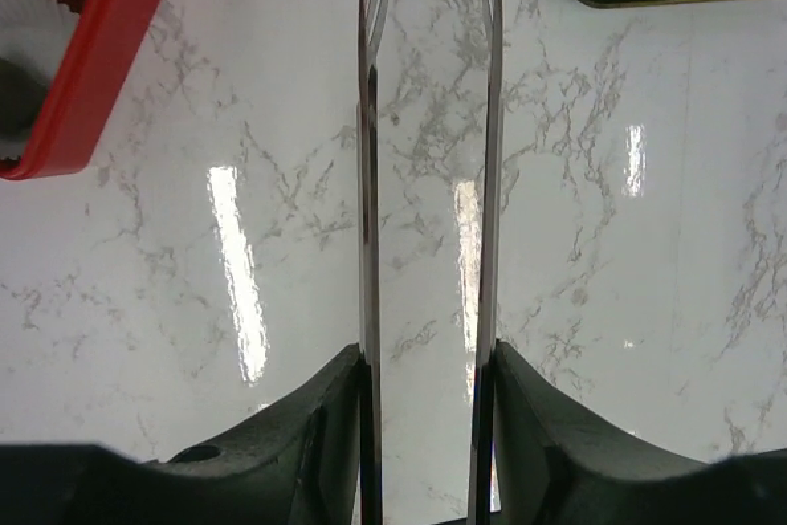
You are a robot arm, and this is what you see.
Would a 10cm advance of the TCP along its approach vector fall short of the pleated white paper cup located at [36, 25]?
A) Yes B) No
A
Lateral offset direction of the pleated white paper cup located at [36, 25] relative to the TCP: left or right?
A) left B) right
A
